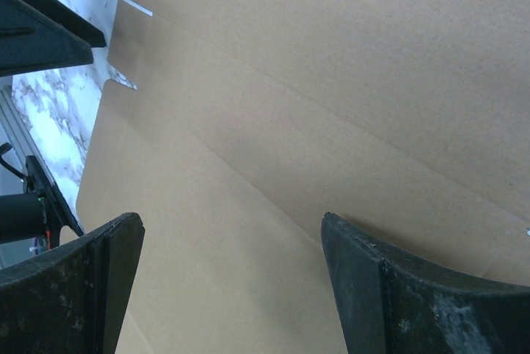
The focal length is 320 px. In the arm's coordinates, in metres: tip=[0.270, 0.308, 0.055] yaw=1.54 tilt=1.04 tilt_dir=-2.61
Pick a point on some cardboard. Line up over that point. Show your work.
Cardboard: pixel (360, 110)
Spot straight below the gripper: (280, 209)
Gap right in the picture ≈ 0.045 m
Gap up in the picture ≈ 0.049 m
Picture right, in the arm's axes = (cos(yaw), sin(yaw)) = (cos(1.54), sin(1.54)) = (0.031, 1.000)
Picture up, in the arm's axes = (-sin(yaw), cos(yaw)) = (-1.000, 0.031)
Move = gap right × picture right + gap up × picture up = 0.045 × (0.031, 1.000) + 0.049 × (-1.000, 0.031) = (-0.048, 0.047) m
New position = tip + move = (0.270, 0.308) + (-0.048, 0.047) = (0.222, 0.355) m
Length of the move = √((-0.048)² + 0.047²) = 0.067 m
Lined up before the move (within 0.02 m)? 0.067 ≥ 0.02, so no
